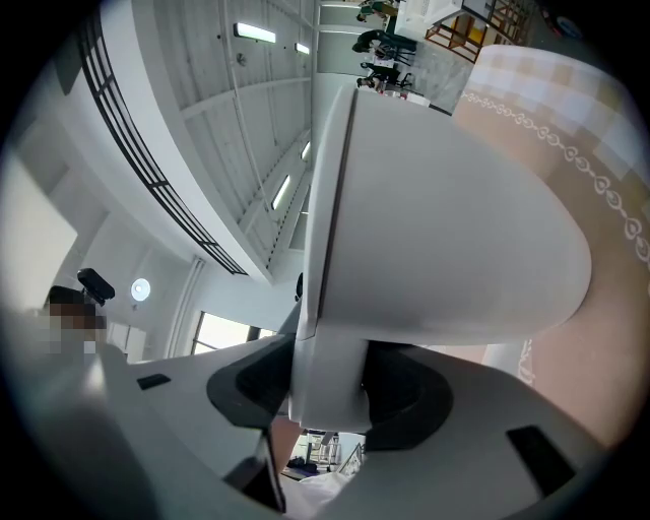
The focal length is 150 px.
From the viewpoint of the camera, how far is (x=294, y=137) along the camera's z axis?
12.982 ft

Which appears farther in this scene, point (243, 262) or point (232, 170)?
point (243, 262)

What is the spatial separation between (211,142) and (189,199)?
812mm

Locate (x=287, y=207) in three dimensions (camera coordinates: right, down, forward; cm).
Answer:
(-129.2, -172.3, 482.0)

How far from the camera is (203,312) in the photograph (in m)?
3.552

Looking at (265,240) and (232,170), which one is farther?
(265,240)

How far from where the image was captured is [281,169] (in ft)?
11.974

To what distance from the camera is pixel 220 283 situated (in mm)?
3782

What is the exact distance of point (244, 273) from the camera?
12.816 ft

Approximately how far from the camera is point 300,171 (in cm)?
509.7

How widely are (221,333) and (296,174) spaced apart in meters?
5.421

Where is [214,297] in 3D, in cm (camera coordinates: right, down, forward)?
(-311.0, 103.1, 363.2)

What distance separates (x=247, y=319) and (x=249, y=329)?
0.307 m

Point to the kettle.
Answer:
[447, 223]

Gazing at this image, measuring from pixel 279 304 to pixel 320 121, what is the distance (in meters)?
6.068

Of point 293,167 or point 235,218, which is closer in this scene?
point 235,218

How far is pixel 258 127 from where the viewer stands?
7.459 ft

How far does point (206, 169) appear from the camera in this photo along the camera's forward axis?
1522mm
